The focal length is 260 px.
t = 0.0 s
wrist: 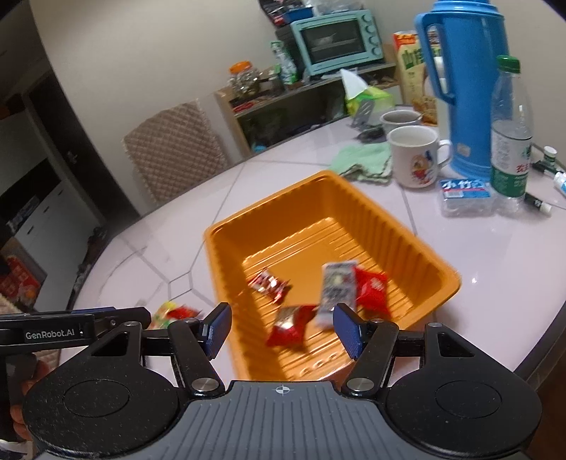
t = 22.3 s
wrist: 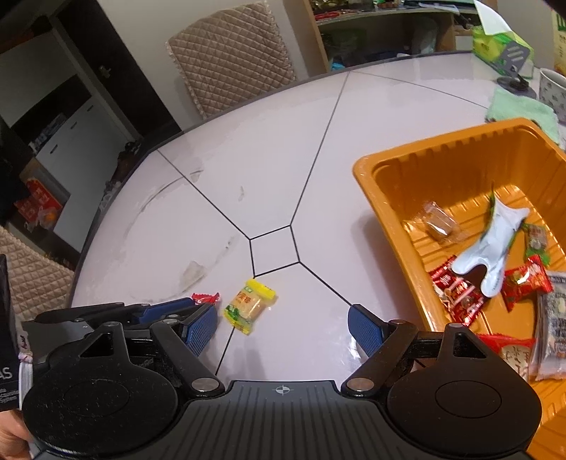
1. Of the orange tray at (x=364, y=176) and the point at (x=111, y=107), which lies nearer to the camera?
orange tray at (x=364, y=176)
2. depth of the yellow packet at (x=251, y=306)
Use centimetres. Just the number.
21.6
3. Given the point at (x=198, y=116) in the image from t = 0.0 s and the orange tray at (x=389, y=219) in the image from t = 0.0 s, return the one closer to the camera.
orange tray at (x=389, y=219) in the image from t = 0.0 s
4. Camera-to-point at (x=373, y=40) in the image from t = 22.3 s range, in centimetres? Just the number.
95.8
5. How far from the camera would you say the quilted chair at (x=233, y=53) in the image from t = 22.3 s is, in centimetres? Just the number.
81.8
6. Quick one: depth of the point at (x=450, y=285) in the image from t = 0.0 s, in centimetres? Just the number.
19.5
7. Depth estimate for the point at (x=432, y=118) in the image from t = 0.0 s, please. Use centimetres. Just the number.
51.6
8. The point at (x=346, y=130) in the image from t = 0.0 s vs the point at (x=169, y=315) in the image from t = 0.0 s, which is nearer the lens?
point at (x=169, y=315) in the image from t = 0.0 s
